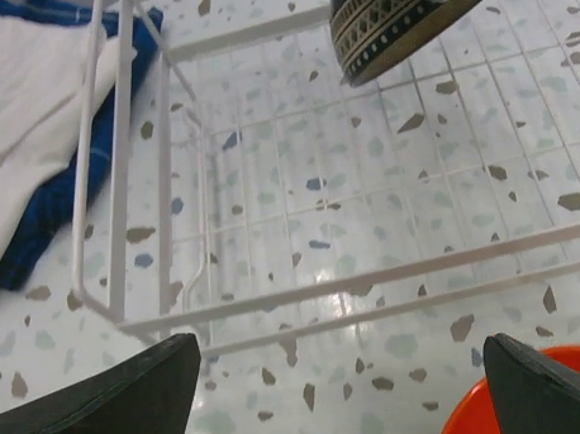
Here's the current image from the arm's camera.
Prompt: is the patterned bowl at (385,17) left of the jaws
Format: JSON
Response: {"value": false}

Prompt: Is the patterned bowl at (385,17) still farther away than 30 cm along the line the tool tip is pointing? Format: JSON
Response: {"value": false}

